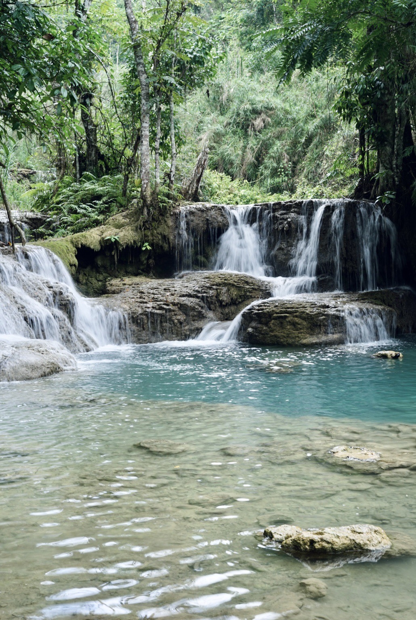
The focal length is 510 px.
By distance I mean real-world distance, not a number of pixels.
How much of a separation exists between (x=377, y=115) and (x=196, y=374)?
977 cm

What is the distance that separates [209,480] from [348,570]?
1372 millimetres

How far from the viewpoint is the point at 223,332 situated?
12.3 meters

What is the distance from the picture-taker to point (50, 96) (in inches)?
224

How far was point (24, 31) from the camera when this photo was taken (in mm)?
5285

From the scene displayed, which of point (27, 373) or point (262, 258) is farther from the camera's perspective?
point (262, 258)

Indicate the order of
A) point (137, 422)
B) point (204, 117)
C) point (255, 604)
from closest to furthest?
point (255, 604)
point (137, 422)
point (204, 117)

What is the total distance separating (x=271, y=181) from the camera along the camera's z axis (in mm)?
24922

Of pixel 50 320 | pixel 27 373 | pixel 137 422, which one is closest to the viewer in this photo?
pixel 137 422

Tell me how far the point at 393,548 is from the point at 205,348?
863cm

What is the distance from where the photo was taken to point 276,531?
2629 millimetres

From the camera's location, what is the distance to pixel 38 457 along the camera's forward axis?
4074 mm

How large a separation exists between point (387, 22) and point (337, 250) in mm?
9291

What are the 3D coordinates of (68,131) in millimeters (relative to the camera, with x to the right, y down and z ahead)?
(-1777, -2271, 6531)

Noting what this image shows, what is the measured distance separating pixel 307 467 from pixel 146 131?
12524 millimetres

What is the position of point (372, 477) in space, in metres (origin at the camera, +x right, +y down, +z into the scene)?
(1.13, 1.15, 3.54)

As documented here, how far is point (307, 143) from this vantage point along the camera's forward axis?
25250mm

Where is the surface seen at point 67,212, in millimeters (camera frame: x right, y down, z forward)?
(-4378, -3034, 15953)

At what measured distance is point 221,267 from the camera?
16.1 m

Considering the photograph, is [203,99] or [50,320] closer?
[50,320]

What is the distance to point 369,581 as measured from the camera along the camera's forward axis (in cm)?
222

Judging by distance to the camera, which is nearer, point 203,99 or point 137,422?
point 137,422

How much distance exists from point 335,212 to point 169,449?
1183 centimetres
